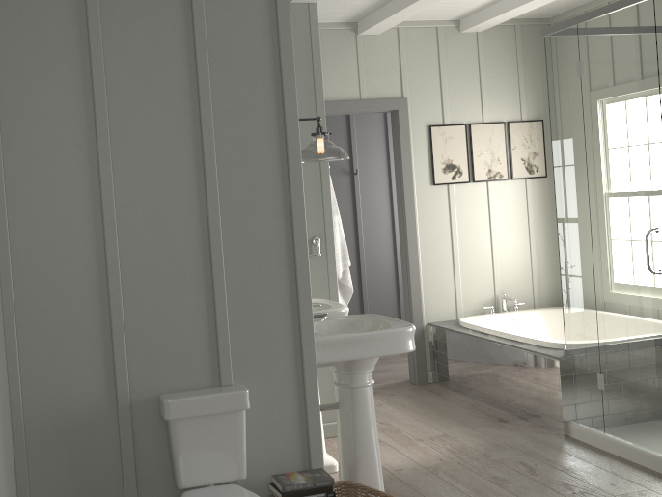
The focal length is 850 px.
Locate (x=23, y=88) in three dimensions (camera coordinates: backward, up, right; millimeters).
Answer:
(-3016, 586, -1122)

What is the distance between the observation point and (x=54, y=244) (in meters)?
3.07

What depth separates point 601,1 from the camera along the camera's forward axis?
6354mm

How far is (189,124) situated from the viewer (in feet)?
10.6

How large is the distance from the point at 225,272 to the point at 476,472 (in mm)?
2025

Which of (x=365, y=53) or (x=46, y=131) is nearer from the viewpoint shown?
(x=46, y=131)

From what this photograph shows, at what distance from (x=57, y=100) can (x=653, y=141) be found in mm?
2835

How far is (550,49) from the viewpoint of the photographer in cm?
498

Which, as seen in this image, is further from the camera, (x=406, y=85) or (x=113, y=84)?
(x=406, y=85)

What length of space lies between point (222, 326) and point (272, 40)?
1.14m

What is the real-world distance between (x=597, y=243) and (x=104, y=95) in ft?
9.37

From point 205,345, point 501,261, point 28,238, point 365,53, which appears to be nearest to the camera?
point 28,238

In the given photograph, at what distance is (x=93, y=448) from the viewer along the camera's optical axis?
315cm

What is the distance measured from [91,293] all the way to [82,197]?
1.19ft

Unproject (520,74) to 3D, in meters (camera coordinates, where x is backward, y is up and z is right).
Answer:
(-6.88, 1.38, 1.49)

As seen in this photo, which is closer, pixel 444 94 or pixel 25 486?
pixel 25 486

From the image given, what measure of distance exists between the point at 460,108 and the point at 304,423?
12.8 feet

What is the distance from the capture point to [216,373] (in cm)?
330

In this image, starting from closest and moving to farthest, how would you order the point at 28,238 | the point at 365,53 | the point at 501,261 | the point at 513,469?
the point at 28,238 < the point at 513,469 < the point at 365,53 < the point at 501,261

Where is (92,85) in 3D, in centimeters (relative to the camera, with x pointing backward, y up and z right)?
(-310, 61, -89)

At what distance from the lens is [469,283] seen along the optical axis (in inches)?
268

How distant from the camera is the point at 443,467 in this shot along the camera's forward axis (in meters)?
4.67

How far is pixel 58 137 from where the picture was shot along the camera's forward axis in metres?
3.07
